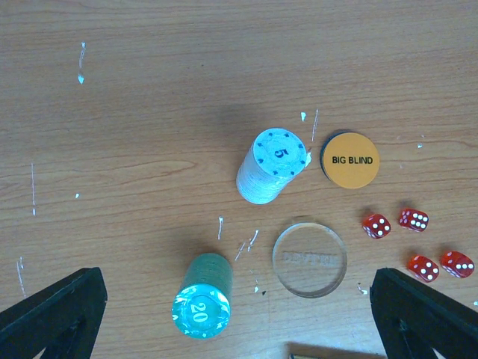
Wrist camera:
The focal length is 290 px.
[request] In the camera's image, would moving the orange Big Blind disc straight to the left head it toward the red die near column 455, row 262?
A. yes
B. no
[reply] B
[request] Suppose a coordinate system puts the red die near column 455, row 262 at a higher x than the orange Big Blind disc. Toward which image side, right or left, does x increase?
A. right
B. left
[reply] A
[request] If the image were displayed upside down on a monitor, which of the red die near column 455, row 262 or the orange Big Blind disc would a viewer see further down the screen?
A. the orange Big Blind disc
B. the red die
[reply] A
